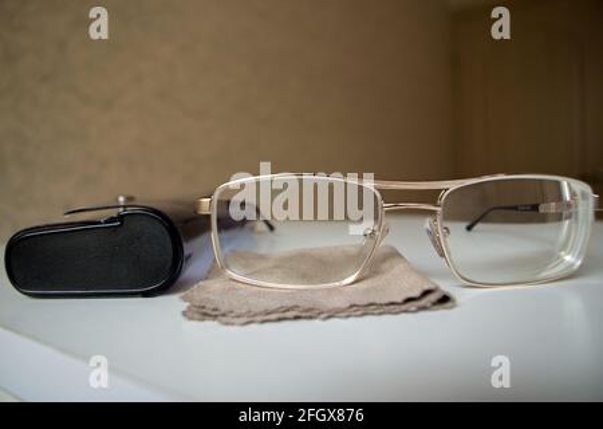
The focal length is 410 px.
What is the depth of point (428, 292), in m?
0.122
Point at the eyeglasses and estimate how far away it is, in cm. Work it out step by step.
Pixel: (357, 227)
Edges: (212, 231), (590, 227)
Span in the image = √((590 - 212)² + (231 - 227)²) = 378 px
Actual span ≈ 15.5 cm
Depth = focal length × actual span / span in the image = 410 × 15.5 / 378 = 16.8 cm
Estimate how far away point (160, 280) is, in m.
0.127
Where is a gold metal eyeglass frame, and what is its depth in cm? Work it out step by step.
Pixel: (379, 225)
Edges: (215, 229), (596, 209)
Span in the image = √((596 - 215)² + (229 - 209)²) = 382 px
Actual span ≈ 13.4 cm
Depth = focal length × actual span / span in the image = 410 × 13.4 / 382 = 14.4 cm
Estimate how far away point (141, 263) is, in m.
0.126
